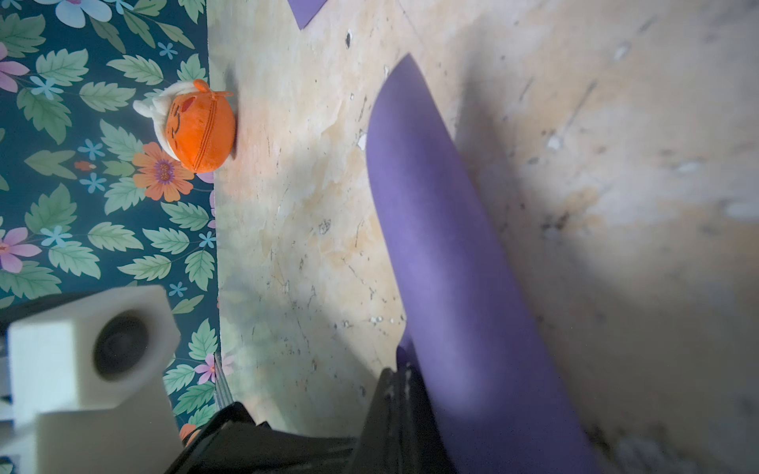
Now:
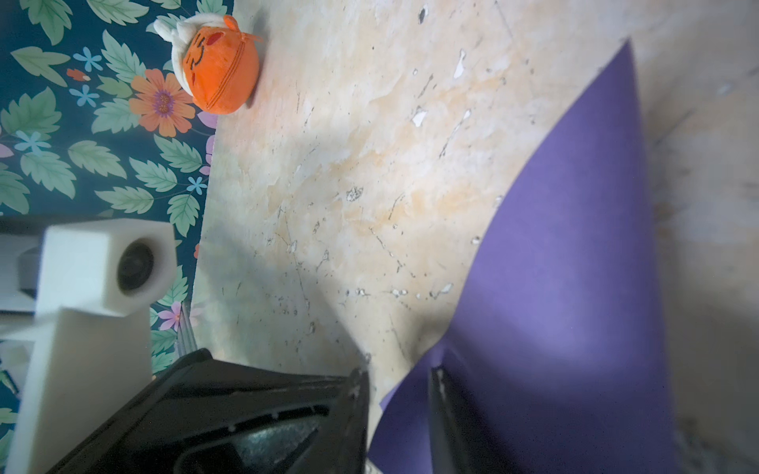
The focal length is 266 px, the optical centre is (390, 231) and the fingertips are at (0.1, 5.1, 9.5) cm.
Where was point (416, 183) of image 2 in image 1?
[371, 207]
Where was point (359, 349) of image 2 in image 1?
[354, 382]
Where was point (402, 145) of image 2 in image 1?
[353, 171]
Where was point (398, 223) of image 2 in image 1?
[363, 249]
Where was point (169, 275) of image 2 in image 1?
[168, 342]
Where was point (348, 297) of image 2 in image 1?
[336, 330]
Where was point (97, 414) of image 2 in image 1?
out of view
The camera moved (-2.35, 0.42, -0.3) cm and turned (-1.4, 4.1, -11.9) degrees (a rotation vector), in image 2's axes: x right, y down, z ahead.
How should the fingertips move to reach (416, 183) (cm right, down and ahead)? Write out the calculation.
Match in image 1: (371, 207)
Lens distortion: small
Corrected for the turn = (371, 207) rotated by (1.4, -4.1, 11.9) degrees = (358, 195)
Disparity in x = 358 - 416 = -58 px
Pixels from centre = 358 - 390 = -32 px
Depth = (focal length * move right - pixels from centre * move ahead) / disparity = (266 * (-2.35) - (-32) * (-0.3)) / (-58) = (-625.1 - 9.6) / (-58) = -634.7 / (-58) = 10.9 cm
Right of the camera ≈ 1.1 cm
Down from the camera ≈ -1.8 cm
From the fingertips = (right, down, depth) - fingertips = (1.1, -1.8, 10.9) - (0.1, 5.1, 9.5) = (1.0, -6.9, 1.4) cm
Between the fingers? no
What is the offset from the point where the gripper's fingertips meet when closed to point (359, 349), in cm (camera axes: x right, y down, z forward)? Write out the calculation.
Match in image 1: (354, 382)
Lens distortion: small
Corrected for the turn = (354, 382) rotated by (1.4, -4.1, 11.9) degrees = (305, 363)
Disparity in x = 305 - 359 = -54 px
Pixels from centre = 305 - 390 = -85 px
Depth = (focal length * move right - pixels from centre * move ahead) / disparity = (266 * (-2.35) - (-85) * (-0.3)) / (-54) = (-625.1 - 25.5) / (-54) = -650.6 / (-54) = 12.0 cm
Right of the camera ≈ -1.4 cm
Down from the camera ≈ 5.0 cm
From the fingertips = (right, down, depth) - fingertips = (-1.4, 5.0, 12.0) - (0.1, 5.1, 9.5) = (-1.5, -0.1, 2.5) cm
Between the fingers? no
